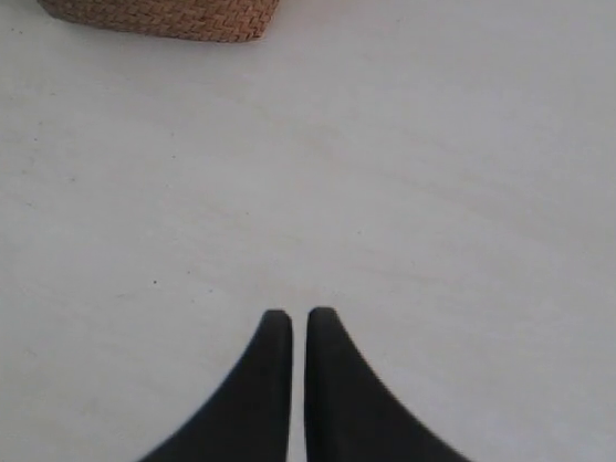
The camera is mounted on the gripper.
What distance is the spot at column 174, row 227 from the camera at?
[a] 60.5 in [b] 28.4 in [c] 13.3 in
[c]
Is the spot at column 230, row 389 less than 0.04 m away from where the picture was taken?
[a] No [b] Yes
[a]
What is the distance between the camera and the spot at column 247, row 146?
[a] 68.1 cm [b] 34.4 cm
[b]
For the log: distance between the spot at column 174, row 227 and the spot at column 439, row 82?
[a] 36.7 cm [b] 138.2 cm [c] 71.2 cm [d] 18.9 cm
[d]
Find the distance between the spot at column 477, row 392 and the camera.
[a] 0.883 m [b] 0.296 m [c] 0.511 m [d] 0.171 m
[b]
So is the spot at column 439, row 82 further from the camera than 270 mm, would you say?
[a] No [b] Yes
[b]
